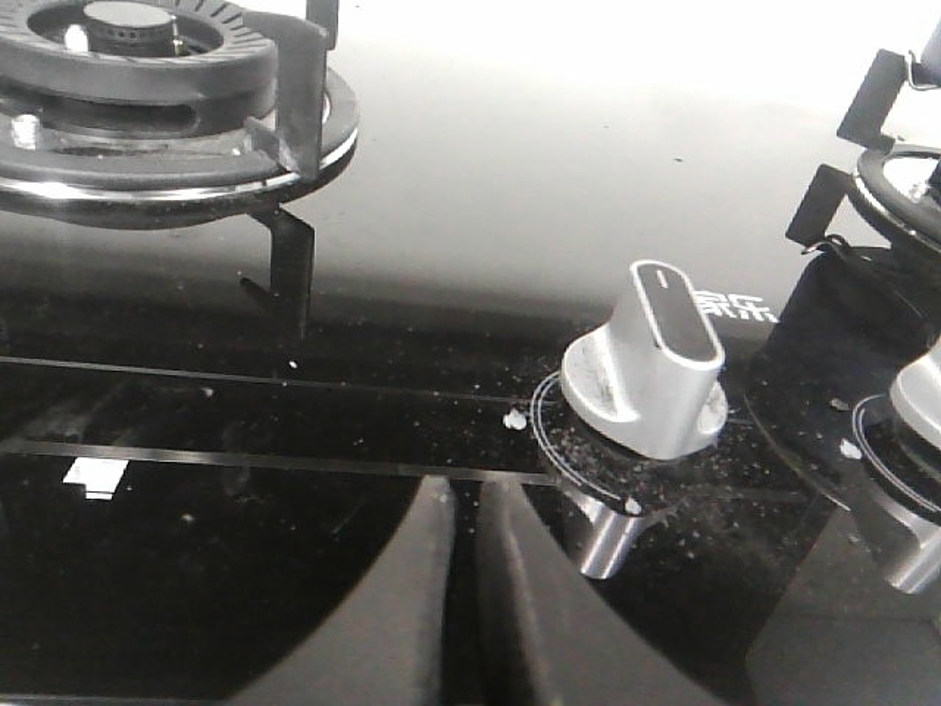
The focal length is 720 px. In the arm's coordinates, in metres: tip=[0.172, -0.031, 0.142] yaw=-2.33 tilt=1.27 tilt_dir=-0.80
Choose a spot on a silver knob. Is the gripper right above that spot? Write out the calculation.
Silver knob: pixel (638, 375)
Where the gripper would land: (435, 643)
Offset right in the picture ~ 0.043 m
Offset up in the picture ~ 0.057 m
Picture right, in the arm's axes = (cos(yaw), sin(yaw)) = (cos(-2.33), sin(-2.33)) = (-0.688, -0.725)
Picture up, in the arm's axes = (-sin(yaw), cos(yaw)) = (0.725, -0.688)
Move = offset right * picture right + offset up * picture up = 0.043 * (-0.688, -0.725) + 0.057 * (0.725, -0.688) = (0.012, -0.070) m
Target = tip + move = (0.172, -0.031) + (0.012, -0.070) = (0.184, -0.101) m
Length of the move = sqrt(0.012**2 + (-0.070)**2) = 0.071 m
Lined up (within 0.02 m)? 0.071 >= 0.02, so no
